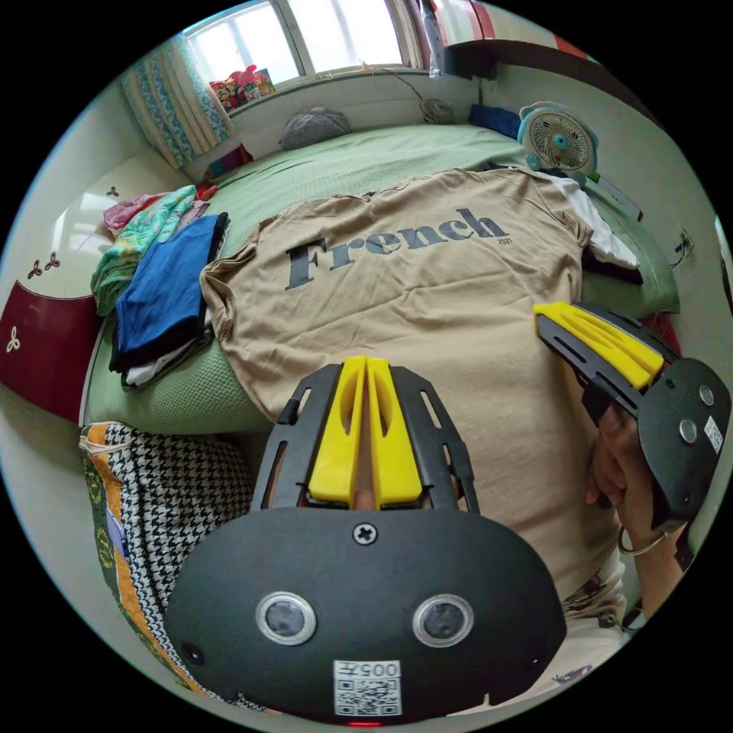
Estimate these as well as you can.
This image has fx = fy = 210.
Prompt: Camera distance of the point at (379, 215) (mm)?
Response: 315 millimetres.

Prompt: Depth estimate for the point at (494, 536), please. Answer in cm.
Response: 4.4 centimetres.

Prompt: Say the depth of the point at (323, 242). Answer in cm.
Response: 31.1 centimetres.

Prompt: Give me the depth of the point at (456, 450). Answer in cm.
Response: 7.6 centimetres.

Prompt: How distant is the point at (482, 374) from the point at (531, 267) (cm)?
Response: 21.6 centimetres.

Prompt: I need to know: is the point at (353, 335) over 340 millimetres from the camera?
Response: No.

